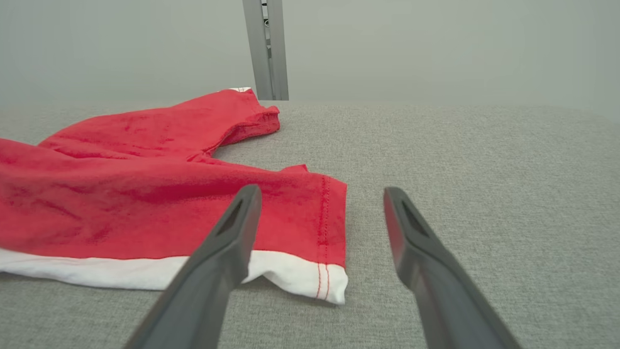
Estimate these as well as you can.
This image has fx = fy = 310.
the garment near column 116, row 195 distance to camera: 8.3 in
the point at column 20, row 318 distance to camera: 7.2 in
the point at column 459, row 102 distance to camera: 28.0 in
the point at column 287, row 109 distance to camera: 16.0 in
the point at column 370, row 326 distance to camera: 6.8 in
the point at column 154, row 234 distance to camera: 8.4 in
